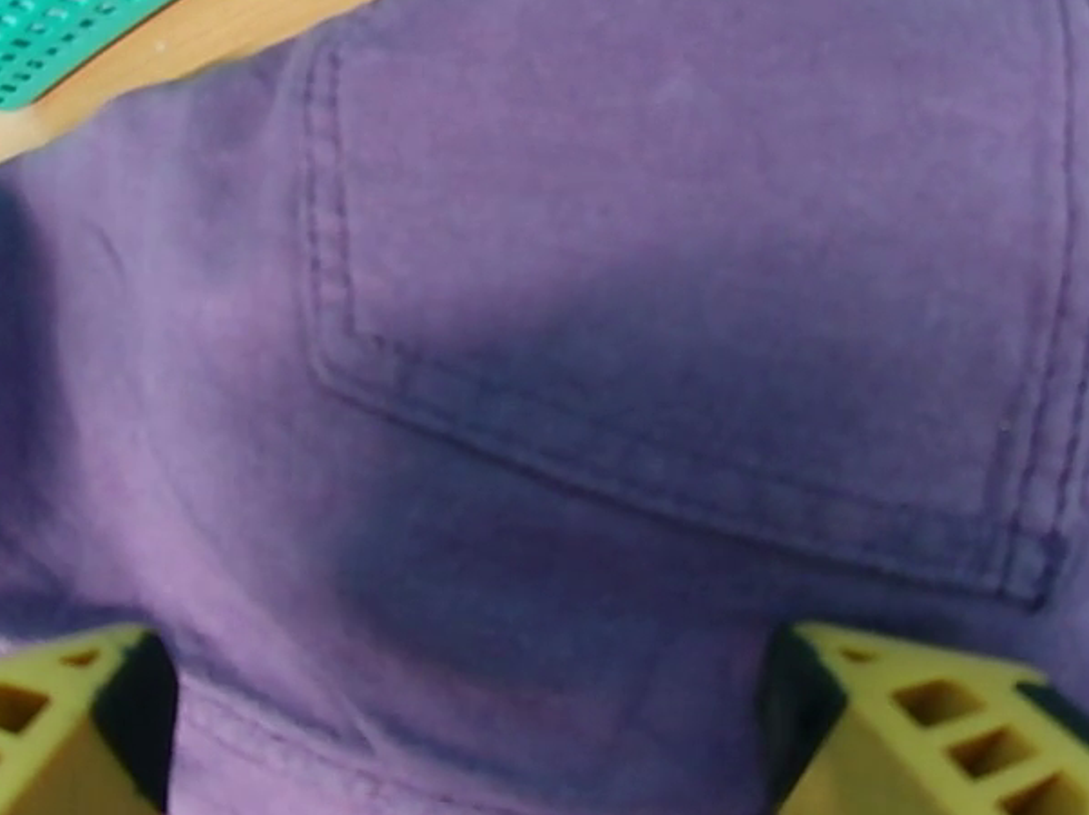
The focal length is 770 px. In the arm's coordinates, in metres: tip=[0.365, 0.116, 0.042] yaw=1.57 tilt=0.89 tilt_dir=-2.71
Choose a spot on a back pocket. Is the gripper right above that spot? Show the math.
Back pocket: pixel (705, 274)
Going straight down, the gripper lands at: (547, 656)
Gap right in the picture ≈ 0.028 m
Gap up in the picture ≈ 0.054 m
Picture right, in the arm's axes = (cos(yaw), sin(yaw)) = (cos(1.57), sin(1.57)) = (0.001, 1.000)
Picture up, in the arm's axes = (-sin(yaw), cos(yaw)) = (-1.000, 0.001)
Move = gap right · picture right + gap up · picture up = 0.028 · (0.001, 1.000) + 0.054 · (-1.000, 0.001) = (-0.054, 0.028) m
Goal = tip + move = (0.365, 0.116) + (-0.054, 0.028) = (0.311, 0.144) m
Distance to move = √((-0.054)² + 0.028²) = 0.061 m
Lined up (within 0.02 m)? 0.061 ≥ 0.02, so no
